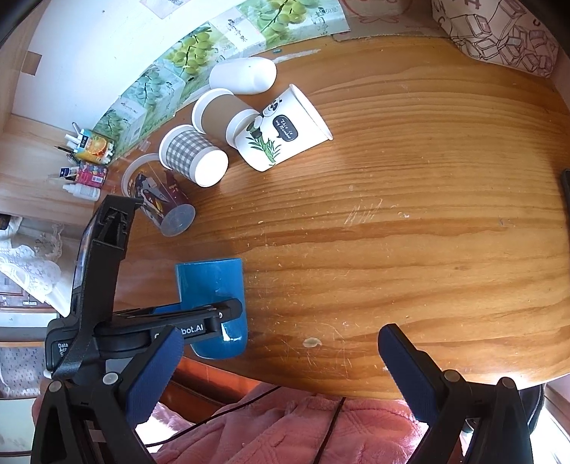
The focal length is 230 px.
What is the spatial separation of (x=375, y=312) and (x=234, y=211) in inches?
7.66

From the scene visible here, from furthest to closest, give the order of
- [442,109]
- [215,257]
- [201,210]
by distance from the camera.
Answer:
[201,210] → [215,257] → [442,109]

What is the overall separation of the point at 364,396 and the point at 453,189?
21.6 centimetres

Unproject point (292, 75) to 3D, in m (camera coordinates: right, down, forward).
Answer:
(0.012, -0.230, 0.287)

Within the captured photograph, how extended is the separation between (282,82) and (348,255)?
26.1cm

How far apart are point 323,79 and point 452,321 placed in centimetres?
31.5

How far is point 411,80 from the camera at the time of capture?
0.692 ft

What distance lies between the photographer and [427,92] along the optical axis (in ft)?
0.659

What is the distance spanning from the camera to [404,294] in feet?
0.600

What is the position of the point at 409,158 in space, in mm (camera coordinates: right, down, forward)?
(123, -77, 202)

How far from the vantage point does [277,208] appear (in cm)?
25.5

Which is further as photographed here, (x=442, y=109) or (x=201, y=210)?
(x=201, y=210)

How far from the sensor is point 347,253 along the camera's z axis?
0.700 ft

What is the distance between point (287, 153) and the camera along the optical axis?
9.02 inches

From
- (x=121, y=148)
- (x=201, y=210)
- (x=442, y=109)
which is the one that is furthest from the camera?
(x=121, y=148)

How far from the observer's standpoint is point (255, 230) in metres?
0.262

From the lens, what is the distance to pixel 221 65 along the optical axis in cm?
27.8

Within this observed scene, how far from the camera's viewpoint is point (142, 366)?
0.066m

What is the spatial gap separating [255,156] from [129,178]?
20.0cm

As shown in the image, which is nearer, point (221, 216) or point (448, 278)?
point (448, 278)

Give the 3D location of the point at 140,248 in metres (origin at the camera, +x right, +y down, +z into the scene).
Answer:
(-0.261, 0.023, 0.367)

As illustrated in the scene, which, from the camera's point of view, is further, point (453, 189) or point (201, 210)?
point (201, 210)

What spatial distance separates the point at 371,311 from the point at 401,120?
0.656 ft
